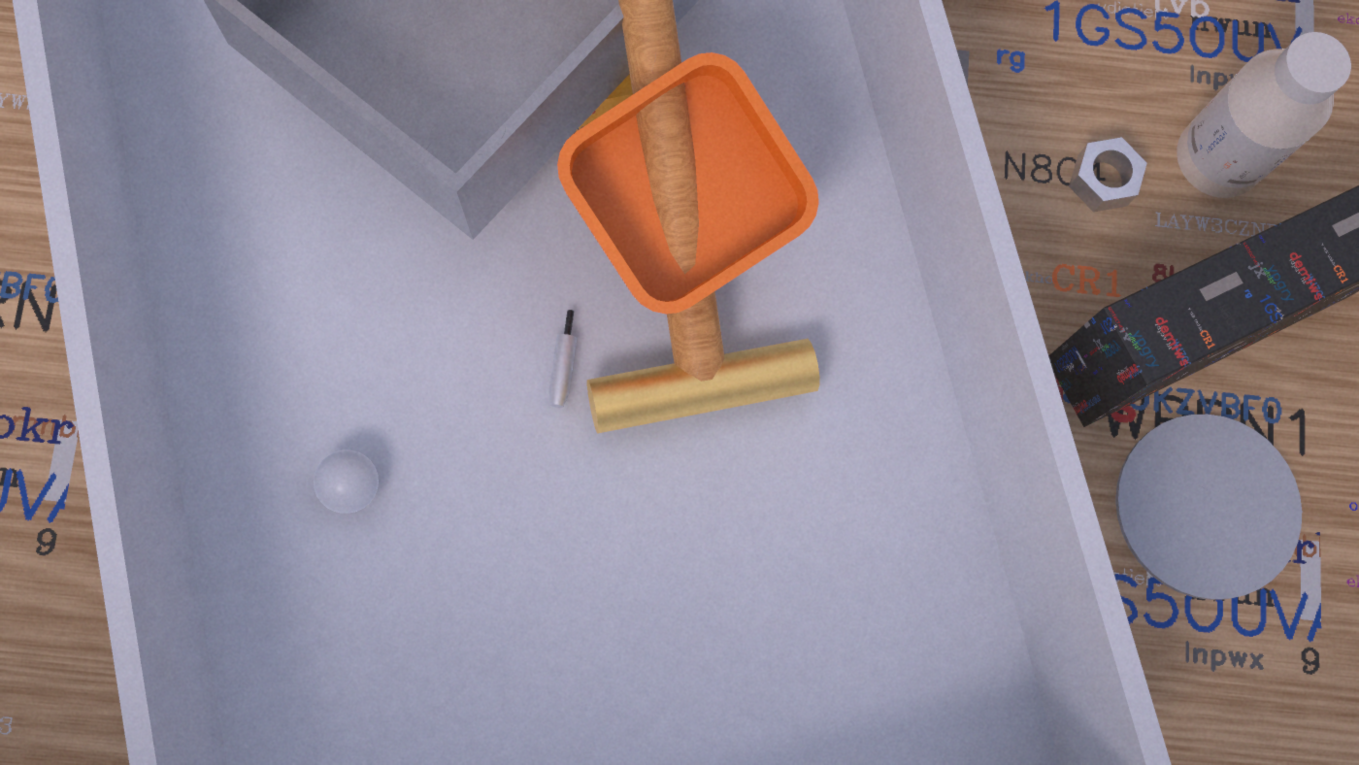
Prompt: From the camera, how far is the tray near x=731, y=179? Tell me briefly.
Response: 28.3 inches.

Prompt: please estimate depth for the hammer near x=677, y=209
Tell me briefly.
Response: Looks like 28.1 inches.

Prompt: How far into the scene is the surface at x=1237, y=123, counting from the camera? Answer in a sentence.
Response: That's 29.1 inches.

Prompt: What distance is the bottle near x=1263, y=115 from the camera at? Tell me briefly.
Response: Maybe 28.5 inches.

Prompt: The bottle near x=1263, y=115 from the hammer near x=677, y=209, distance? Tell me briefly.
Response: roughly 11.1 inches

